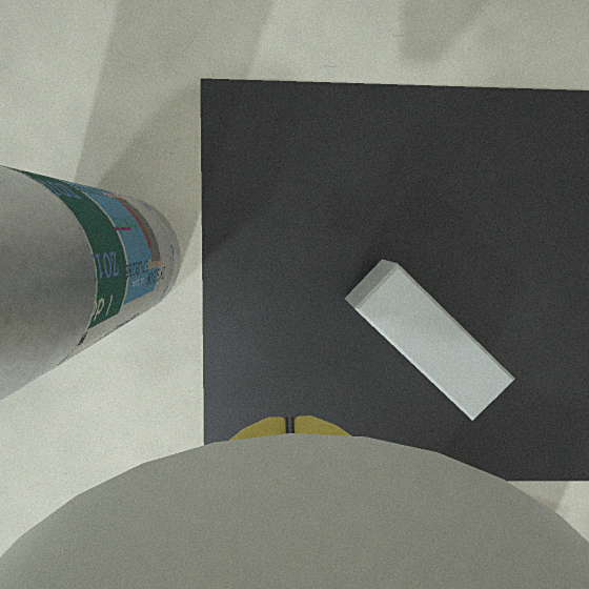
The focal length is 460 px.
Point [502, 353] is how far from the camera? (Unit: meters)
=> 0.251
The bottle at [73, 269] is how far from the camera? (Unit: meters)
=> 0.113
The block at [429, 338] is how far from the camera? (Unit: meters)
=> 0.213
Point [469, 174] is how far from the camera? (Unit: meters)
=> 0.237
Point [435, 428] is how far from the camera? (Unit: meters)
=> 0.256
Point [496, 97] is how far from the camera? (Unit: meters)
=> 0.232
